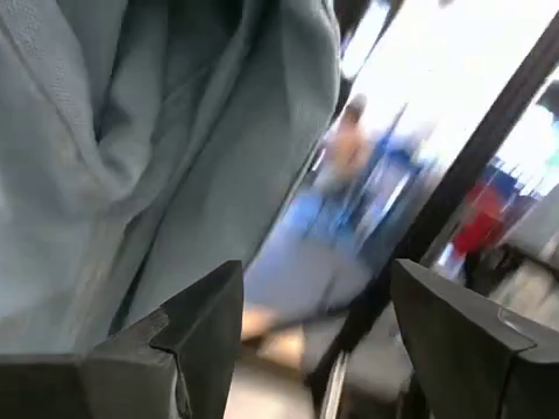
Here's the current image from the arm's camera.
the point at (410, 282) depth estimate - 9.1 centimetres
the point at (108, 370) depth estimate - 3.9 centimetres
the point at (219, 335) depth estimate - 7.9 centimetres
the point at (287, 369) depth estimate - 76.3 centimetres
